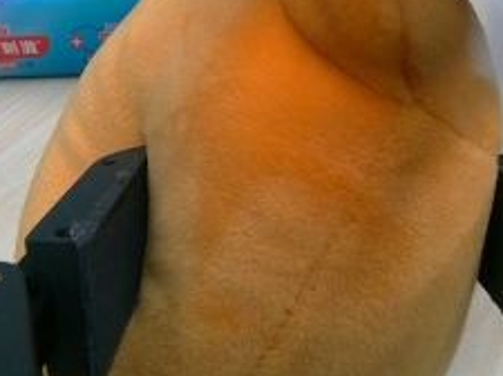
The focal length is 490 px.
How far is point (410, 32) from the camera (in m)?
0.070
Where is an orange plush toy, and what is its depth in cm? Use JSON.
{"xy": [291, 72], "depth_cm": 7.5}
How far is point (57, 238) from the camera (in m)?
0.064
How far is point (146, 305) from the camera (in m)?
0.082
